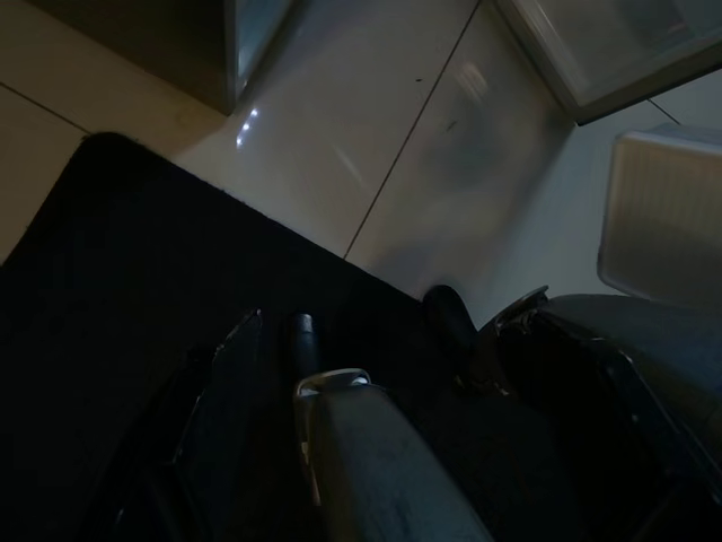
Question: Depth estimate for pixel (626, 227), please. (in cm)
Answer: 36.7

Question: Looking at this photo, what's the depth of the dark mat at (134, 293) in cm?
Answer: 60.4

Question: Work out how far pixel (539, 27) is from the camera's viewpoint. (in cm)
Answer: 74.3

